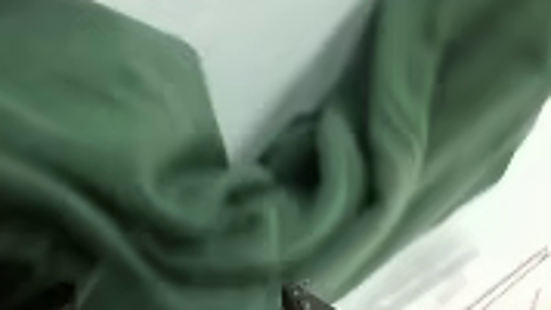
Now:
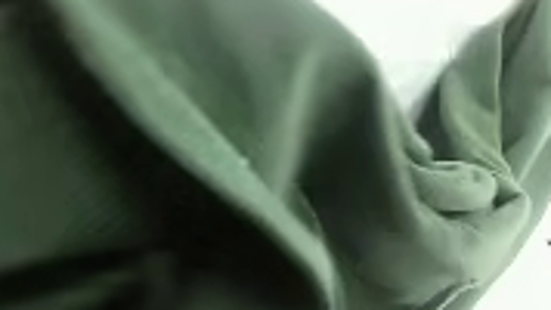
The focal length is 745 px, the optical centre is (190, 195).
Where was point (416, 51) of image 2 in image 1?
out of view
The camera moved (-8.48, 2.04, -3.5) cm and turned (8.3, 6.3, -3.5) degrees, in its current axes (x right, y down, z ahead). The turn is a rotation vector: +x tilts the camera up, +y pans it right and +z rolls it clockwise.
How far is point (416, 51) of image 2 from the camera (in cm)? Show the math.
In image 1: out of view, so can't triangulate
Depth by eye ≈ 35.6 cm
